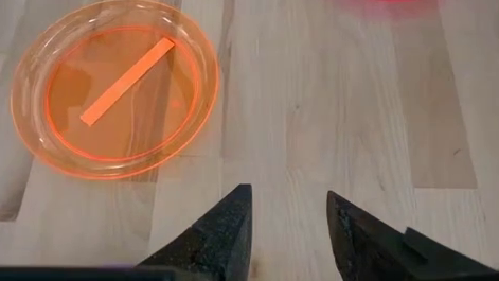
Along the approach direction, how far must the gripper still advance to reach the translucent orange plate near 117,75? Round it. Around 0.18 metres
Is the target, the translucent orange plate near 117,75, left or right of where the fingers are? Left
